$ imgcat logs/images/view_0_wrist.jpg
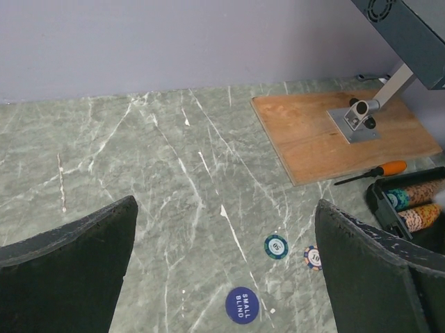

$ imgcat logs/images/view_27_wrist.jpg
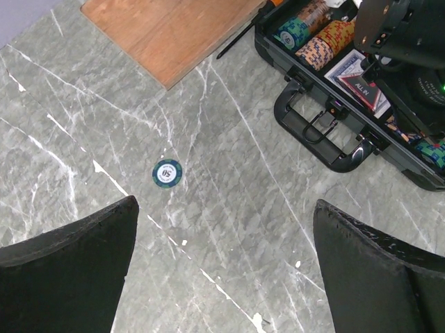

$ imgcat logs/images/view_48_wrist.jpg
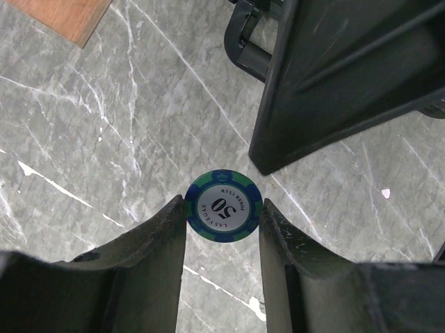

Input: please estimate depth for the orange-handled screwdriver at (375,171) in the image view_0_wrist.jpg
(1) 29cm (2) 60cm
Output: 2
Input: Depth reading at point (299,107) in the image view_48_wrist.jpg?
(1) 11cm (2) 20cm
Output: 1
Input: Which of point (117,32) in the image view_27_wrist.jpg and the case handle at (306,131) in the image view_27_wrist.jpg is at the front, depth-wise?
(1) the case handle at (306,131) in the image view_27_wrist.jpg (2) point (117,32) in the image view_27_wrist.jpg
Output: 1
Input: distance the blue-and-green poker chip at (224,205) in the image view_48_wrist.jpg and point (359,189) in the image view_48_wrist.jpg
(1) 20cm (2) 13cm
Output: 1
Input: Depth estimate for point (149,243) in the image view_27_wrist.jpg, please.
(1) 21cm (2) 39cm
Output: 2
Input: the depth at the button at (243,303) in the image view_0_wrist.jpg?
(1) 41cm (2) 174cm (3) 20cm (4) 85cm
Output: 1
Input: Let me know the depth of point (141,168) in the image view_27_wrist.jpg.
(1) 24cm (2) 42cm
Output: 2
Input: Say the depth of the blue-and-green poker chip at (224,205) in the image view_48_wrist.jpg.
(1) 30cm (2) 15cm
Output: 2
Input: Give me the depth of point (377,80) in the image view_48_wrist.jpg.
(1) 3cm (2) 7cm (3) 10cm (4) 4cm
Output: 3
